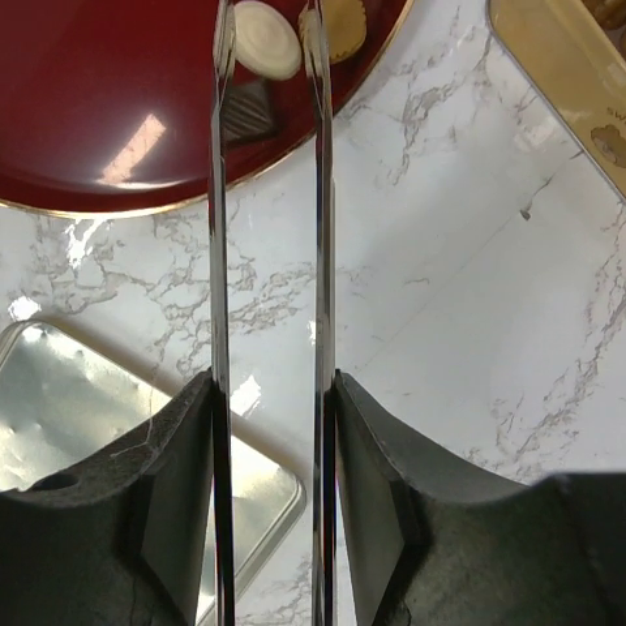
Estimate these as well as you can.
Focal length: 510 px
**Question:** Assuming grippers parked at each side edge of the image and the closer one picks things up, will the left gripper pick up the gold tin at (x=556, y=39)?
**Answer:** no

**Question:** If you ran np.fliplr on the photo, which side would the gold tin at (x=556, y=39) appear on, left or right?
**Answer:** left

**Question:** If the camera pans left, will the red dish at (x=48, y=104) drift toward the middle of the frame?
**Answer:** yes

